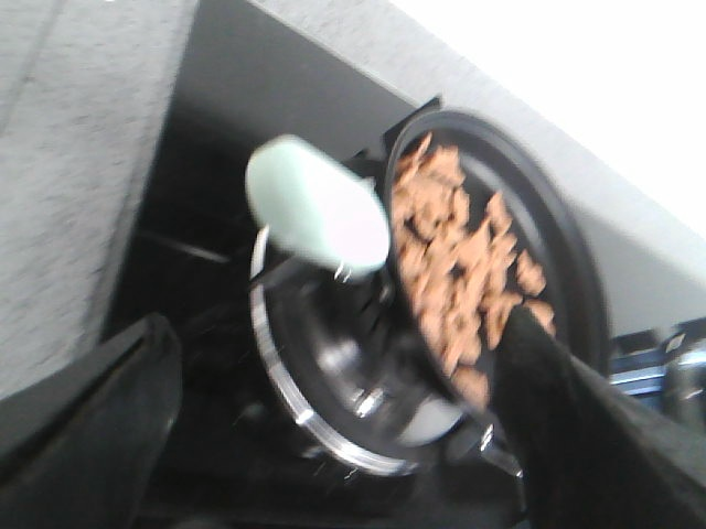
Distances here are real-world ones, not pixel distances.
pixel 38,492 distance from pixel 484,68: 51.5 centimetres
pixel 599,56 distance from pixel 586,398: 49.0 centimetres
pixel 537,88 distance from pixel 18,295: 47.8 centimetres
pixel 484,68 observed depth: 51.3 centimetres
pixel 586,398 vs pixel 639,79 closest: pixel 586,398
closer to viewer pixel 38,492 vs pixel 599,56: pixel 38,492
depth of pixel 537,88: 53.2 centimetres
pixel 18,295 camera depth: 20.9 centimetres
